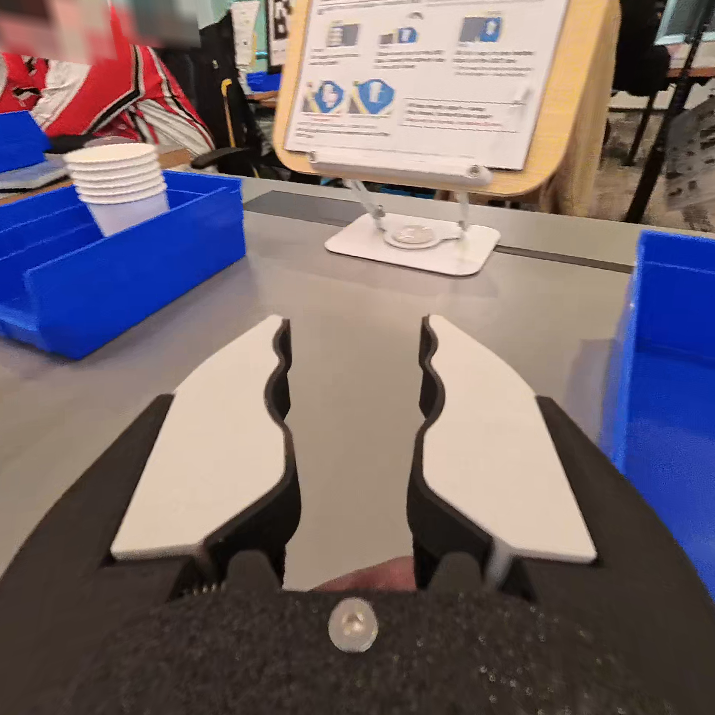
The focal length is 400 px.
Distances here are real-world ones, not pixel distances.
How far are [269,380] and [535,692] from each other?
0.073m

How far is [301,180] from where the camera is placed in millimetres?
2978

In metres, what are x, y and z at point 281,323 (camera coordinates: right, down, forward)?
(-0.022, -0.010, 0.119)

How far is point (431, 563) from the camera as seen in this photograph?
229 millimetres

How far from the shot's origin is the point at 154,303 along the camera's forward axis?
450 mm

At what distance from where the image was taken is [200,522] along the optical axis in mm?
65

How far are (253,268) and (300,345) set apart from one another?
0.634ft

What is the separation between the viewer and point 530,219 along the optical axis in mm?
635

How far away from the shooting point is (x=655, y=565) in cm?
6.0

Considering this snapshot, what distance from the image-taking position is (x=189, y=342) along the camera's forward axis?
0.410 meters

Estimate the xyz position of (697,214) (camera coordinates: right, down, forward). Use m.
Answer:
(2.125, -0.898, 2.472)

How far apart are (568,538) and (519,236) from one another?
597 mm

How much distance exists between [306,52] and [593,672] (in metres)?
0.593

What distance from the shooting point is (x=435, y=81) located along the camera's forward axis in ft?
1.357

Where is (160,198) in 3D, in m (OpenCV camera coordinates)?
(-0.228, -0.185, 0.459)

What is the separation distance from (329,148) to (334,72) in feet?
0.280

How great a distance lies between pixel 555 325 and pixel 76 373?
0.474 m

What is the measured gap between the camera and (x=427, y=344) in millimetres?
120
